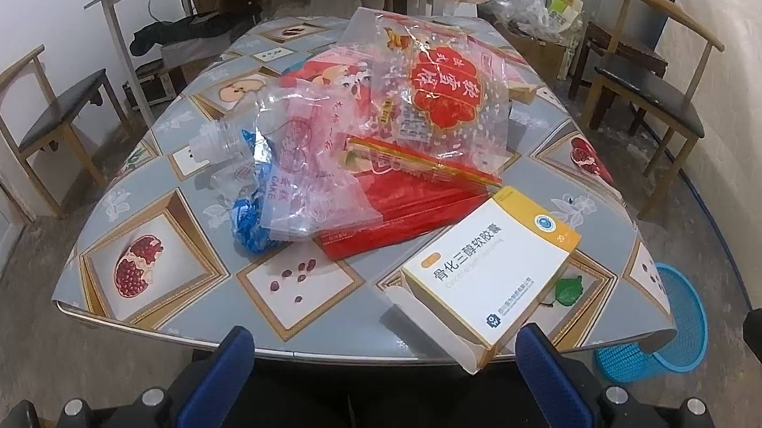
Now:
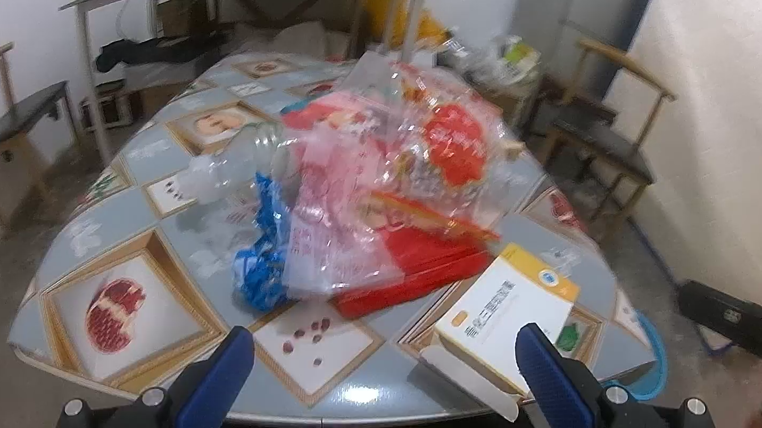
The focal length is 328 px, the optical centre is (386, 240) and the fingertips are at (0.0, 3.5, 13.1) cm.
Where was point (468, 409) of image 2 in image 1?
[435, 356]
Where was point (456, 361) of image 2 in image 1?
[419, 304]
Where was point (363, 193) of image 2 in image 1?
[342, 140]
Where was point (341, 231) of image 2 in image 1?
[321, 177]
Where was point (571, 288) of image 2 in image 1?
[571, 235]
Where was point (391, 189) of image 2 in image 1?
[369, 133]
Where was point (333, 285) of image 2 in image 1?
[310, 227]
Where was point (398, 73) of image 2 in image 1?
[383, 22]
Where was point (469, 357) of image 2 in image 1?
[434, 300]
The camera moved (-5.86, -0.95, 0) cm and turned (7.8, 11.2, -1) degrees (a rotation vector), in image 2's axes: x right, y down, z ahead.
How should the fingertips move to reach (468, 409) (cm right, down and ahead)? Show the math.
In image 1: (435, 356)
Lens distortion: noticeable, but triangulation still works here
Without the rotation = (435, 356) rotated by (-7.8, -11.2, 1) degrees = (369, 408)
Shift in x = 369 − 468 = -99 px
Pixels from centre = 369 − 386 = -17 px
Depth = (focal length × move right − pixels from centre × move ahead) ÷ shift = (328 × (-5.86) − (-17) × 0) ÷ (-99) = (-1922.08 − 0) ÷ (-99) = -1922.08 ÷ (-99) = 19.4 cm
Right of the camera ≈ 5.5 cm
Down from the camera ≈ 11.3 cm
From the fingertips = (right, down, depth) − fingertips = (5.5, 11.3, 19.4) − (0.0, 3.5, 13.1) = (5.5, 7.8, 6.3) cm
Would closing now pinch that exact spot? no
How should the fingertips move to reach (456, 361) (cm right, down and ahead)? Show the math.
In image 1: (419, 304)
Lens distortion: small
Without the rotation = (419, 304) rotated by (-7.8, -11.2, 1) degrees = (353, 352)
Shift in x = 353 − 456 = -103 px
Pixels from centre = 353 − 386 = -33 px
Depth = (focal length × move right − pixels from centre × move ahead) ÷ shift = (328 × (-5.86) − (-33) × 0) ÷ (-103) = (-1922.08 − 0) ÷ (-103) = -1922.08 ÷ (-103) = 18.7 cm
Right of the camera ≈ 4.3 cm
Down from the camera ≈ 7.3 cm
From the fingertips = (right, down, depth) − fingertips = (4.3, 7.3, 18.7) − (0.0, 3.5, 13.1) = (4.3, 3.8, 5.6) cm
Would closing now pinch that exact spot? no
